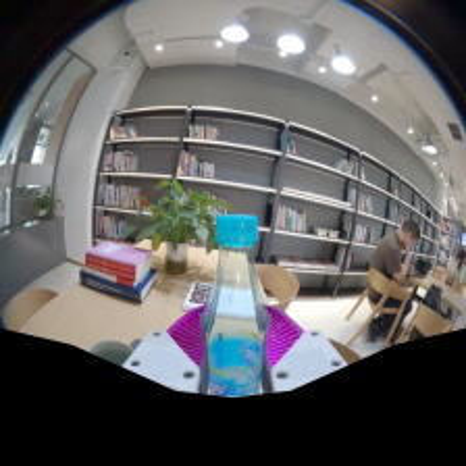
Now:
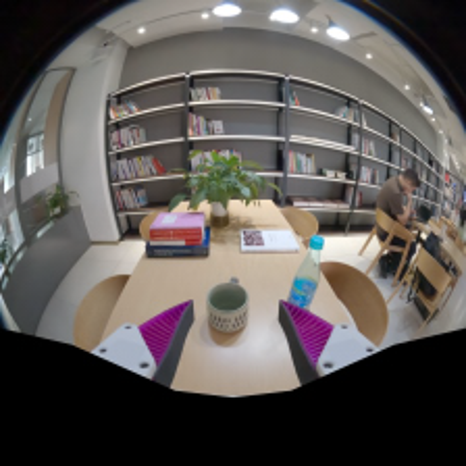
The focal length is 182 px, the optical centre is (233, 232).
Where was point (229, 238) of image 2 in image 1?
[177, 288]
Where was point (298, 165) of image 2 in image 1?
[288, 221]
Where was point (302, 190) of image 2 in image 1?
[290, 249]
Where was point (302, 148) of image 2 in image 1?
[294, 204]
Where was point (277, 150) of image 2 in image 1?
[267, 204]
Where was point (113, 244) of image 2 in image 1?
hidden
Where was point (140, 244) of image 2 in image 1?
hidden
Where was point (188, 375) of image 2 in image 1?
out of view
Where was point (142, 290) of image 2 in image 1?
[59, 313]
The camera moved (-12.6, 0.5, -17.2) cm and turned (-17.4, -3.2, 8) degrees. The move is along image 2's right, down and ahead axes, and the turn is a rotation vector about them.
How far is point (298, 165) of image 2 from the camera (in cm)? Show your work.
In image 1: (288, 221)
Lens distortion: too large to triangulate
Depth by eye ~ 198.8 cm
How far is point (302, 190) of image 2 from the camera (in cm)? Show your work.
In image 1: (290, 249)
Lens distortion: too large to triangulate
Depth by eye ~ 236.3 cm
